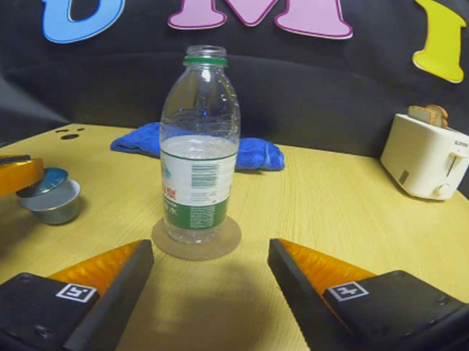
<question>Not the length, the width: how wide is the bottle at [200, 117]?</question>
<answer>around 0.062 m</answer>
